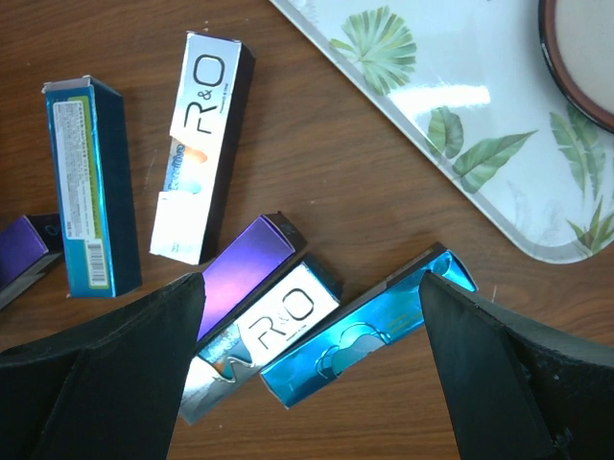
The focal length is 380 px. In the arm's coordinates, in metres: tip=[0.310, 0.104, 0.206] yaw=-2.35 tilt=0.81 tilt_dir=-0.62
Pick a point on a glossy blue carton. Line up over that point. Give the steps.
Glossy blue carton: pixel (365, 335)
Spot straight below the gripper: (348, 238)
Error right in the image ≈ 0.017 m
Error up in the image ≈ -0.074 m
Image right, in the arm's axes = (cos(yaw), sin(yaw)) = (cos(-2.35), sin(-2.35)) = (-0.703, -0.711)
Image up, in the arm's axes = (-sin(yaw), cos(yaw)) = (0.711, -0.703)
Move = error right × image right + error up × image up = 0.017 × (-0.703, -0.711) + (-0.074) × (0.711, -0.703) = (-0.065, 0.040) m
Target = tip + move = (0.310, 0.104) + (-0.065, 0.040) = (0.245, 0.144) m
Length of the move = √((-0.065)² + 0.040²) = 0.076 m
Lined up to begin with (within 0.02 m)? 0.076 ≥ 0.02, so no
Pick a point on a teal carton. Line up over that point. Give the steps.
Teal carton: pixel (87, 183)
Spot straight below the gripper: (348, 238)
Error right in the image ≈ -0.223 m
Error up in the image ≈ 0.048 m
Image right, in the arm's axes = (cos(yaw), sin(yaw)) = (cos(-2.35), sin(-2.35)) = (-0.703, -0.711)
Image up, in the arm's axes = (-sin(yaw), cos(yaw)) = (0.711, -0.703)
Move = error right × image right + error up × image up = -0.223 × (-0.703, -0.711) + 0.048 × (0.711, -0.703) = (0.191, 0.125) m
Target = tip + move = (0.310, 0.104) + (0.191, 0.125) = (0.501, 0.229) m
Length of the move = √(0.191² + 0.125²) = 0.228 m
Lined up to begin with (within 0.02 m)? 0.228 ≥ 0.02, so no
